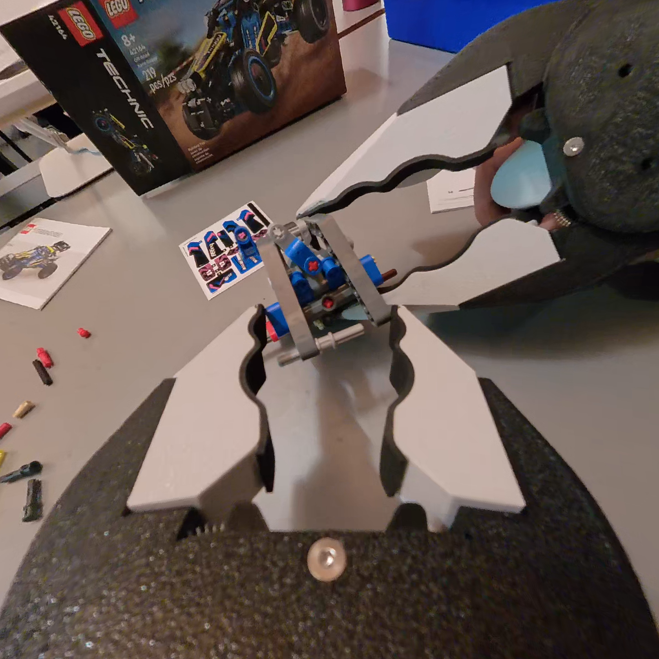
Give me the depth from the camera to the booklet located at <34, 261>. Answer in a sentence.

The booklet located at <34, 261> is at a depth of 327 mm.

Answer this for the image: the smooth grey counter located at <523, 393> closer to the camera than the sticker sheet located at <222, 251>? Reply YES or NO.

YES

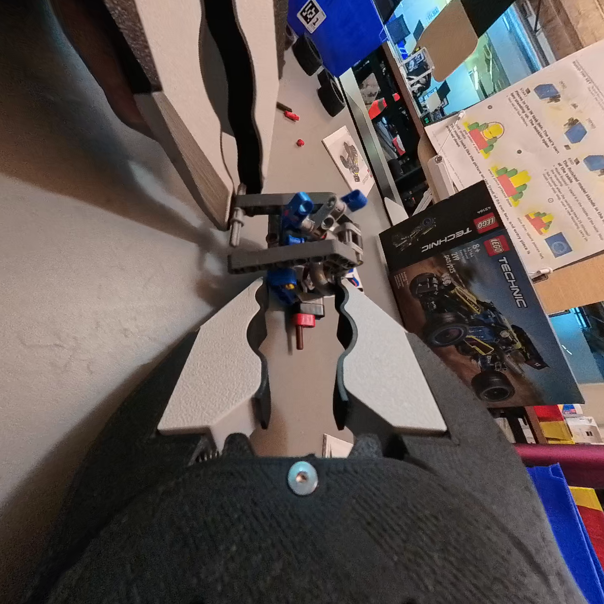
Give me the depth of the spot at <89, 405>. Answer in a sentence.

The spot at <89, 405> is at a depth of 87 mm.

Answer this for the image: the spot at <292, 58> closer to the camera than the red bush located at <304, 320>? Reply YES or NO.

NO

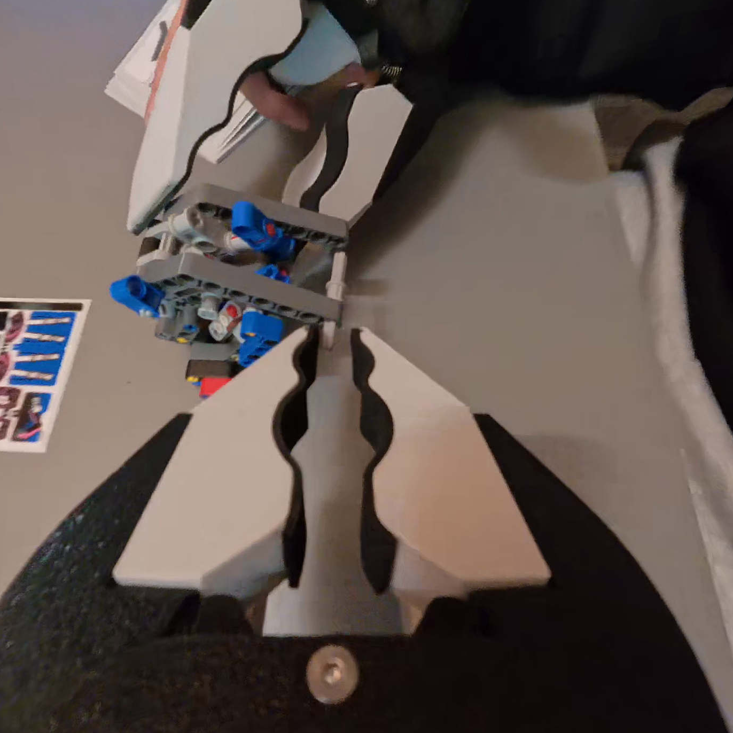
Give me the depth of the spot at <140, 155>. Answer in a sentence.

The spot at <140, 155> is at a depth of 141 mm.

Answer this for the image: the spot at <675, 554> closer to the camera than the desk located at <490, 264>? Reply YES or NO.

YES

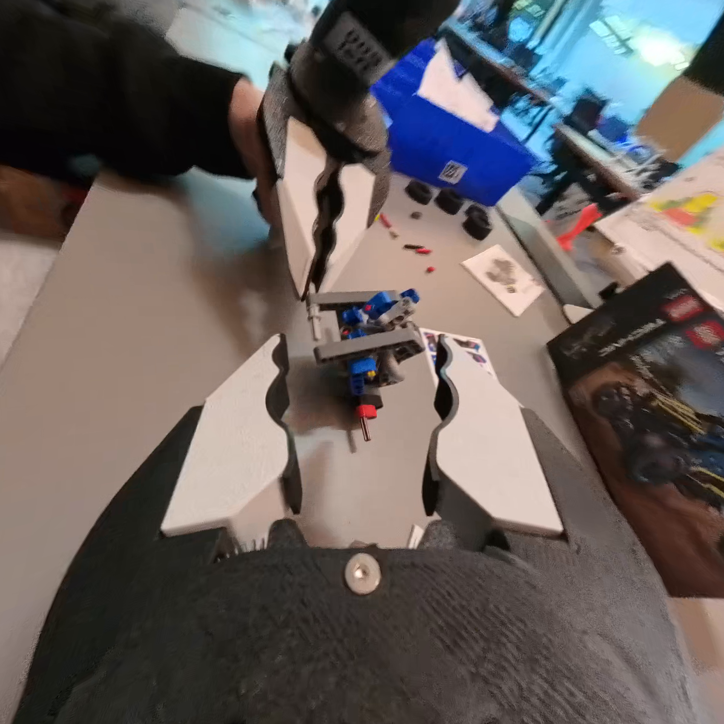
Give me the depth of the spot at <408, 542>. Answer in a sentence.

The spot at <408, 542> is at a depth of 187 mm.

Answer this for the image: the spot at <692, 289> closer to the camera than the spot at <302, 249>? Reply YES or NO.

NO

